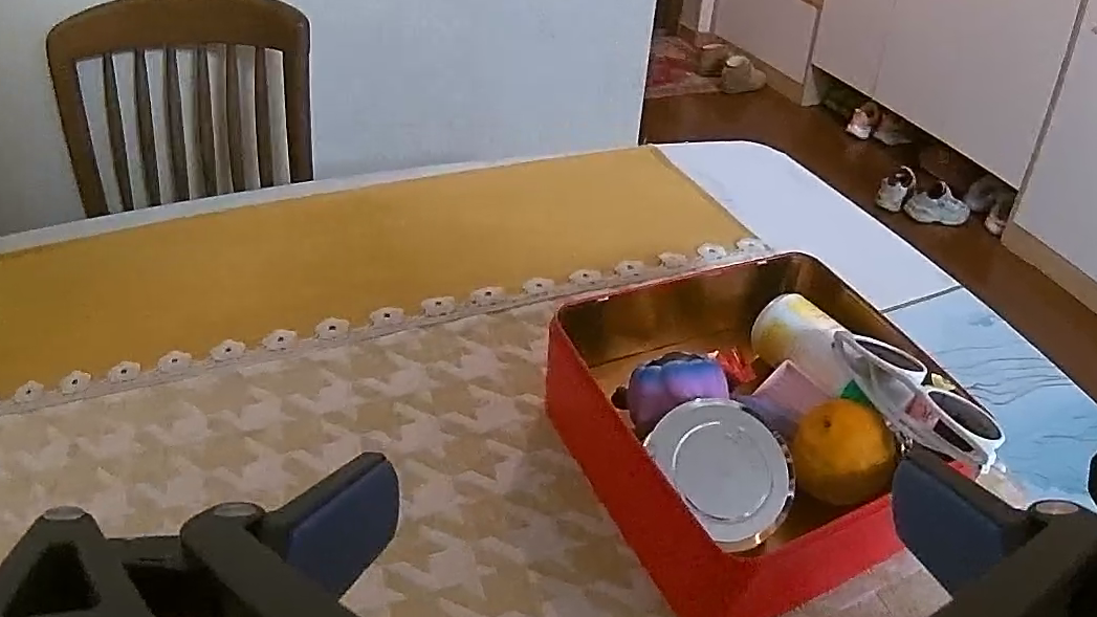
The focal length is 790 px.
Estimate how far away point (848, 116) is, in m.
2.705
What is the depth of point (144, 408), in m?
0.376
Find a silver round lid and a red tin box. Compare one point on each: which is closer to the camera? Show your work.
Silver round lid: at (716, 452), depth ≈ 35.1 cm
Red tin box: at (721, 593), depth ≈ 30.2 cm
Depths: 30.2 < 35.1
Answer: red tin box
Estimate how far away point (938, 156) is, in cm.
239.9
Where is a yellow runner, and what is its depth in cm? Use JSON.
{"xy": [87, 305], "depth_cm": 43.2}
